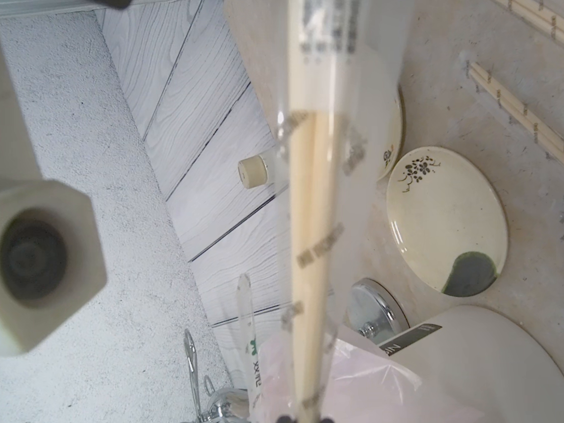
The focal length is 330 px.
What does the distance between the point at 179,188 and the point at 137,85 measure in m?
0.209

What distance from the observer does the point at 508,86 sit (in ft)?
0.809

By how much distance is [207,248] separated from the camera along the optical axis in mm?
645

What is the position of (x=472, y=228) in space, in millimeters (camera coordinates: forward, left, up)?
(297, -176, -15)

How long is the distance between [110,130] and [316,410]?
0.689m

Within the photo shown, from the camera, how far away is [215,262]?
643 millimetres

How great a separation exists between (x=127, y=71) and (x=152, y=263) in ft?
1.169

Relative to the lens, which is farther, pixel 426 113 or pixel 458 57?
pixel 426 113

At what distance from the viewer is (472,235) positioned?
29.9cm

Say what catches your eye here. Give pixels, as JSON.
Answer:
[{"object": "clear sleeve", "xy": [350, 23]}]

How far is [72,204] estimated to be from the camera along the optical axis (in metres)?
0.089

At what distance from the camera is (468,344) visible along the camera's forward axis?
26.6cm

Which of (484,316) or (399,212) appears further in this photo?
(399,212)

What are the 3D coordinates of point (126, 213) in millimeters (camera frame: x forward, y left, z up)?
(623, 283, -7)

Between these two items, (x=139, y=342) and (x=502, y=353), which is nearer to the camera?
(x=502, y=353)

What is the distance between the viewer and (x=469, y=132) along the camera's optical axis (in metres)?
0.284

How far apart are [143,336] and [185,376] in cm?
9.9

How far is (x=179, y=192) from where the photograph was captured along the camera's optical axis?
2.152 ft
